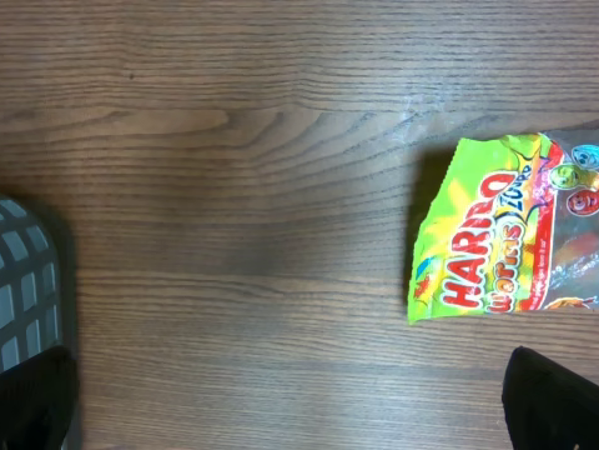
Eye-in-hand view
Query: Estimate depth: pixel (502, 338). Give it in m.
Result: It's 0.314 m away.
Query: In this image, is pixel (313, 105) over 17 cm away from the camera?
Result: Yes
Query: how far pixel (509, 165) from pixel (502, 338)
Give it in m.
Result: 0.138 m or so.
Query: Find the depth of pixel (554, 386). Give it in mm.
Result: 78 mm or so.
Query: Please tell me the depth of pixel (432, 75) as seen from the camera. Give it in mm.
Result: Approximately 278 mm.
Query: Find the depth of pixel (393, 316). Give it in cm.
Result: Pixel (393, 316) sits about 31.4 cm away.
